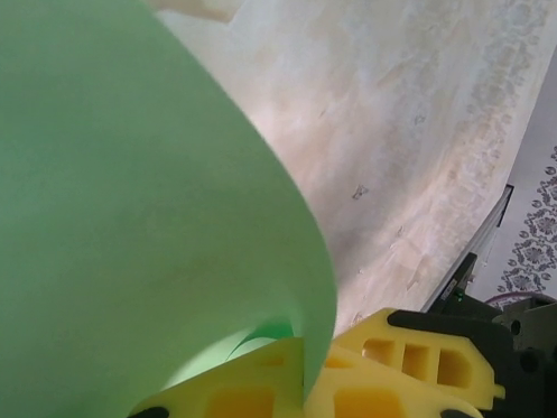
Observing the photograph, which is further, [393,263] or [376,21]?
[393,263]

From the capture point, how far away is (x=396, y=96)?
0.17m

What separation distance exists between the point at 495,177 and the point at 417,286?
225mm

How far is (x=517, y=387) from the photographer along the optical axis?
0.397ft

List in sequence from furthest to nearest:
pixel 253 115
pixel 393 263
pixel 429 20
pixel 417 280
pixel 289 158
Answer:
pixel 417 280
pixel 393 263
pixel 429 20
pixel 289 158
pixel 253 115

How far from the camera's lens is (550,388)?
121 millimetres

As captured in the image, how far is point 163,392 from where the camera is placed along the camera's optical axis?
0.227ft

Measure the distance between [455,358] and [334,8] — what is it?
104mm

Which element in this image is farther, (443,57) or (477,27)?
(477,27)

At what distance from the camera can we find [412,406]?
64 mm

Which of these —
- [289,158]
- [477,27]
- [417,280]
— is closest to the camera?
[289,158]

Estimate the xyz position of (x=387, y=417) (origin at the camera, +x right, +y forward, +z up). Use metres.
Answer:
(0.018, 0.071, -0.034)

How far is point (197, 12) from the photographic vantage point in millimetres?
82

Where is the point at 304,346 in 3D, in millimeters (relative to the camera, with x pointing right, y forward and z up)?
(5, 86, -27)

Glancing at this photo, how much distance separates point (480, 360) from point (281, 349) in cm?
7.1

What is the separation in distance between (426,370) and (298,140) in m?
0.08

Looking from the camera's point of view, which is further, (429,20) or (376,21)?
(429,20)

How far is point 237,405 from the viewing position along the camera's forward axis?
0.237ft

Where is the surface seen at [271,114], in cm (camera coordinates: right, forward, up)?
(-0.2, 11.2, 2.4)

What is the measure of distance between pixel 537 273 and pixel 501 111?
48.2cm

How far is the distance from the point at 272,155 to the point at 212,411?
69 mm

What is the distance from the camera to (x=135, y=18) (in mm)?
73

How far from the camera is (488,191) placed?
0.48 metres
